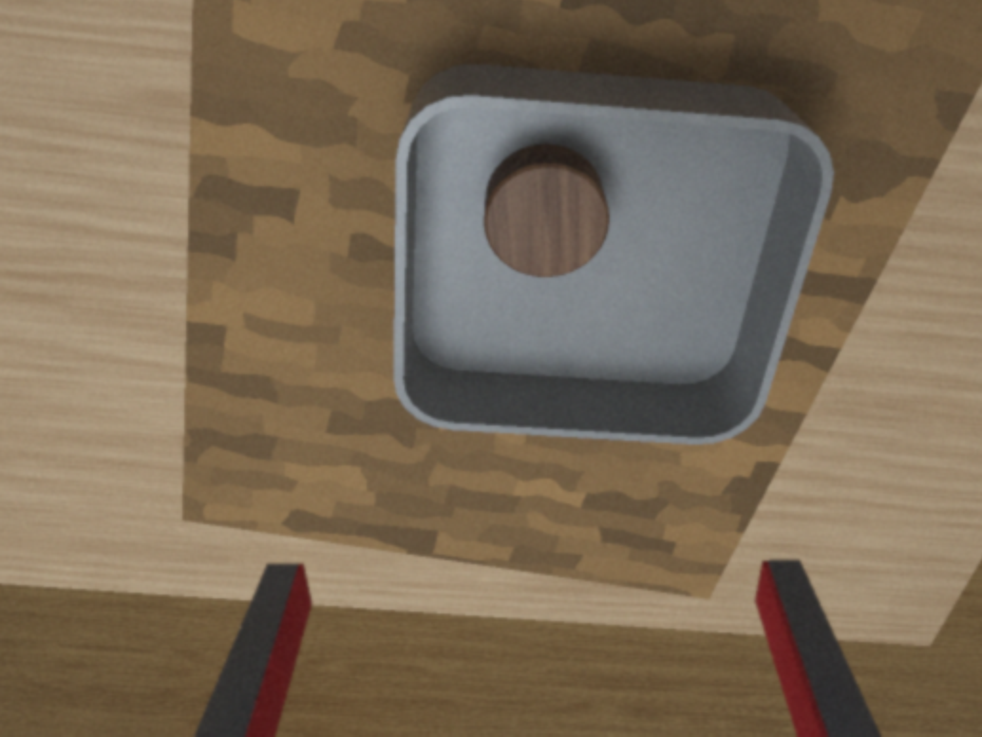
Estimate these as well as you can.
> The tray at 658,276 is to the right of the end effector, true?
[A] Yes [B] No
[A]
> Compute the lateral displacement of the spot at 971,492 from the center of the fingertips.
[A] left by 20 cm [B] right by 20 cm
[B]
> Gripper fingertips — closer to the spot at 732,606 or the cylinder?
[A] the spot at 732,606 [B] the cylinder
[B]
